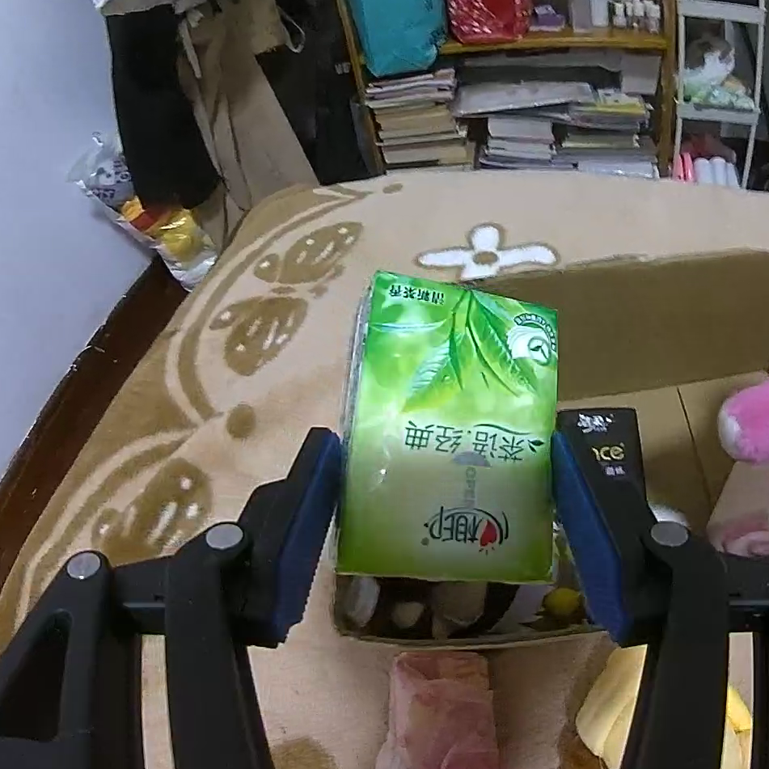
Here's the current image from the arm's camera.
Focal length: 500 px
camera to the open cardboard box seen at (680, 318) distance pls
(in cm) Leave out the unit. 23.4
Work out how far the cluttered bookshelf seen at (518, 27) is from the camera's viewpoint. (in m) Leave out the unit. 0.895
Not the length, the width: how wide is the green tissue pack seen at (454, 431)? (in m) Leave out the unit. 0.048
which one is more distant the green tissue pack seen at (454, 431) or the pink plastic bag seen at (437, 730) pink plastic bag
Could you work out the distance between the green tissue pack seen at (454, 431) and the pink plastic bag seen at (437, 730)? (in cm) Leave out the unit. 16.3
